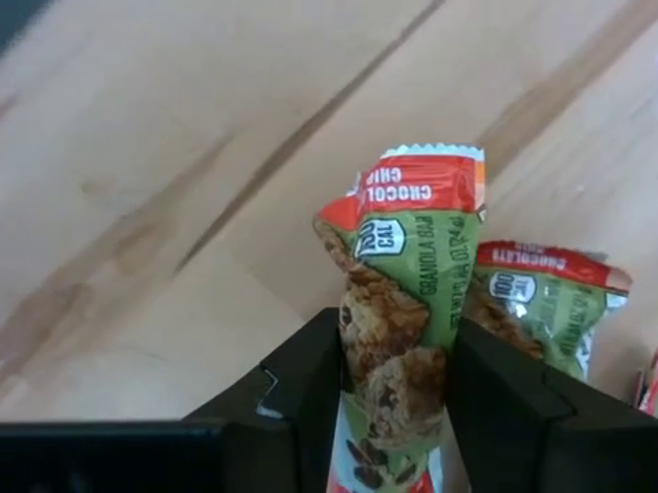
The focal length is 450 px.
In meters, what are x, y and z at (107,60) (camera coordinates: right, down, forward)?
(-0.052, -0.044, 0.107)

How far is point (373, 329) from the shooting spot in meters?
0.085

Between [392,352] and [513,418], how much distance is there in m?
0.026

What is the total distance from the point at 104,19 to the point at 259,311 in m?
0.080

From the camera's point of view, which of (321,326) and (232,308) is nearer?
(321,326)

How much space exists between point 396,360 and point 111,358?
8.2 centimetres

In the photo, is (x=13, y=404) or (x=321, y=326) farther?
(x=13, y=404)

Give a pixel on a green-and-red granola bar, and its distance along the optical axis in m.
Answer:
[403,293], 0.085 m

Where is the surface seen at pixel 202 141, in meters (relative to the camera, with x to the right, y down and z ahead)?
(-0.032, -0.026, 0.113)

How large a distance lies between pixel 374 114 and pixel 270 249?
0.045m

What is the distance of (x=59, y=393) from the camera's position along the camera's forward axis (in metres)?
0.124

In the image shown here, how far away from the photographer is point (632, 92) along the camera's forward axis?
118mm

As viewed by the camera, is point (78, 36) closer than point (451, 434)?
Yes

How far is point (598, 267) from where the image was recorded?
10.6cm

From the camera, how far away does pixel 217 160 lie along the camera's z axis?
114 mm

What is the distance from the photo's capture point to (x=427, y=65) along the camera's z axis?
113mm

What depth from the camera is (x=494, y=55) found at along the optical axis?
0.113 meters

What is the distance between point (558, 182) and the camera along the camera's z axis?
0.401 feet
